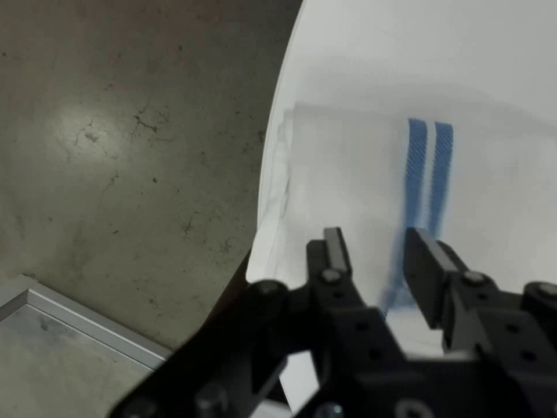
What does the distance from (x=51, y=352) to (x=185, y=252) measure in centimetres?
71.6

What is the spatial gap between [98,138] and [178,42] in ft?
1.282

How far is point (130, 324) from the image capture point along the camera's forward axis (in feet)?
4.993

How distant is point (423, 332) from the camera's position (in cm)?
32.7

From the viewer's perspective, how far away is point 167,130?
119.3cm

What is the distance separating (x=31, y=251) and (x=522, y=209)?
1.596 m

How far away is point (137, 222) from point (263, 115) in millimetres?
550

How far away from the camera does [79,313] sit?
4.908ft

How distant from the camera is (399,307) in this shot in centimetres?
32.1

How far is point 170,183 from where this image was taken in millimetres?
1258

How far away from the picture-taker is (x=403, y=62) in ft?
0.847

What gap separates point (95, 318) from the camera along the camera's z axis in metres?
1.506

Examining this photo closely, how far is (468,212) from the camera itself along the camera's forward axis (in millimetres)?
283

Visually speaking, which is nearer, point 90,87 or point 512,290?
point 512,290

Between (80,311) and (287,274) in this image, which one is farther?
(80,311)

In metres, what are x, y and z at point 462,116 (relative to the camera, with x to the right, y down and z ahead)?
(0.115, -0.058, 0.261)

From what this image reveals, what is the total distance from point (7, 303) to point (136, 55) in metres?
0.926

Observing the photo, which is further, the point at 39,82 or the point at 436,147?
the point at 39,82

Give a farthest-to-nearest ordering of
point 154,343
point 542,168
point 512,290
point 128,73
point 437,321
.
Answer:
point 154,343, point 128,73, point 512,290, point 542,168, point 437,321

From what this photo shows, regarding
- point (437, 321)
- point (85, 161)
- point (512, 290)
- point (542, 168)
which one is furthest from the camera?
point (85, 161)

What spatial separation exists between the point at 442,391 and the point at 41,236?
1615mm

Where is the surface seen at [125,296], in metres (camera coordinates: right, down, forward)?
(-0.522, 0.298, 1.477)

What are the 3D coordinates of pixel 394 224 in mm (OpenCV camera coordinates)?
(81, 11, 293)
